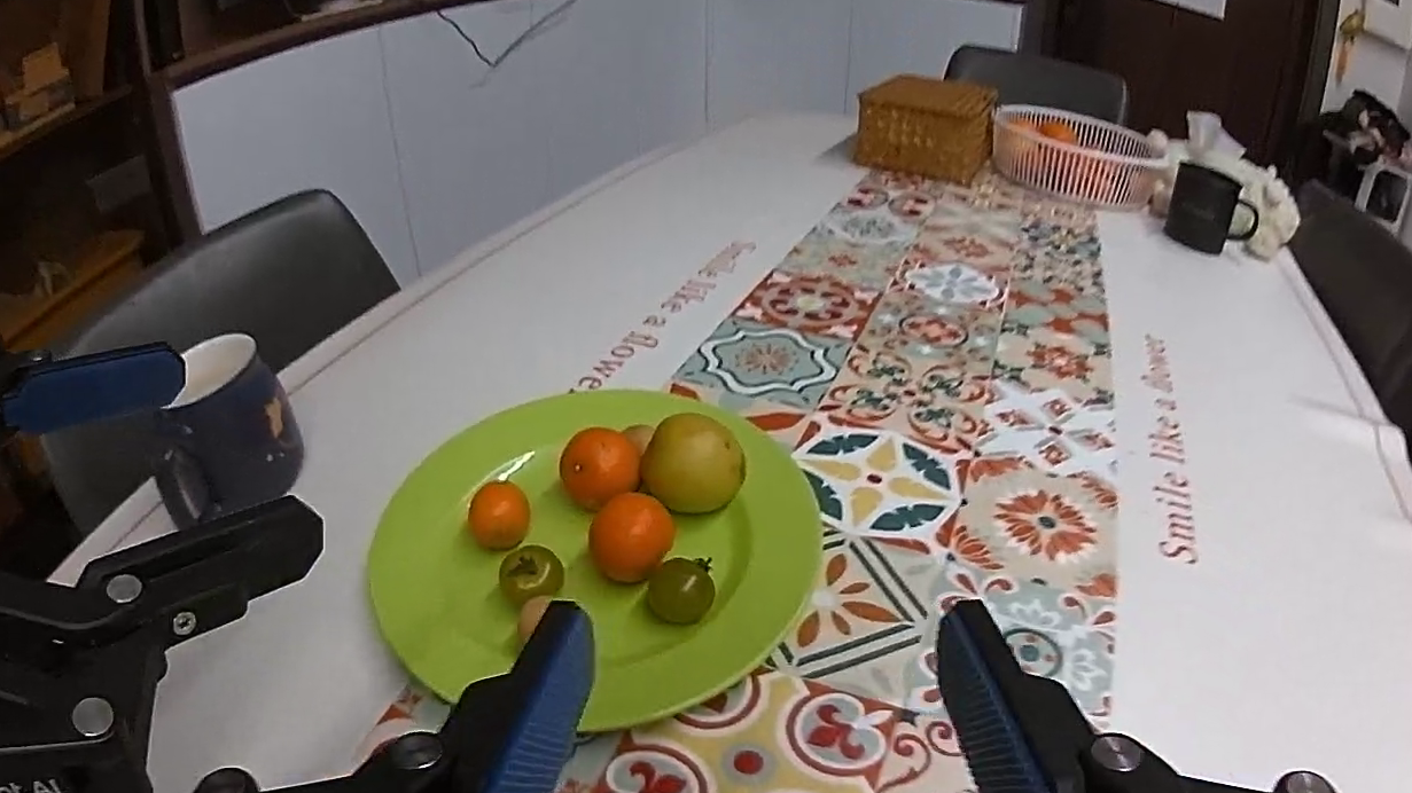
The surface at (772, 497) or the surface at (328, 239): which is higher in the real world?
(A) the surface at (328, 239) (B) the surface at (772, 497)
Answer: A
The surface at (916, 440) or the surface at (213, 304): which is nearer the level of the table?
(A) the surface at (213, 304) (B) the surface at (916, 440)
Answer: B
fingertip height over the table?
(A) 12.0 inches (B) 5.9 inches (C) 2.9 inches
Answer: B
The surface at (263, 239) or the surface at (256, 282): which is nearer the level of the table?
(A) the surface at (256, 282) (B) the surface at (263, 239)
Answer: A
